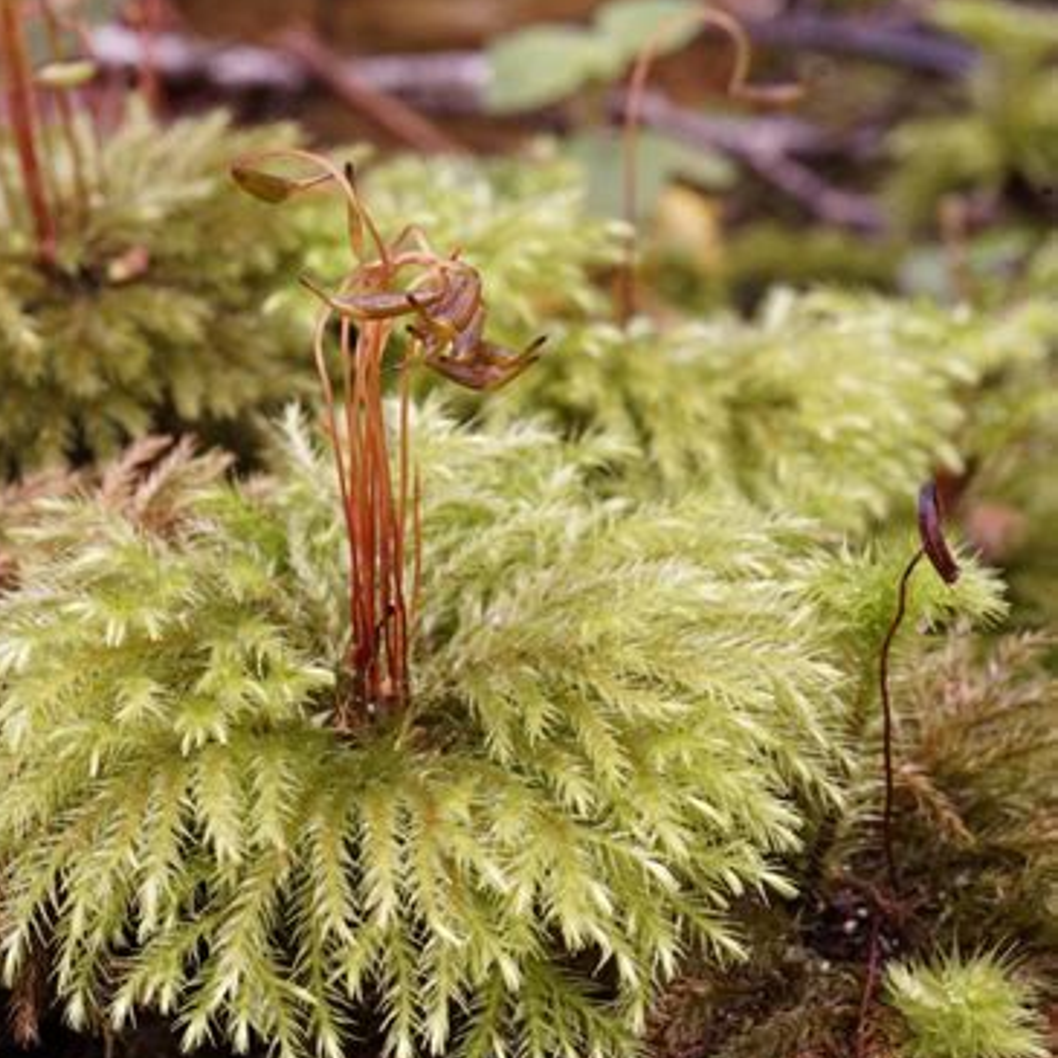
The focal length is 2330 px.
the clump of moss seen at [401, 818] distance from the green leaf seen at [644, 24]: 4 in
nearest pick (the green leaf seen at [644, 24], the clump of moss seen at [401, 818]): The clump of moss
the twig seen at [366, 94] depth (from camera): 9 in
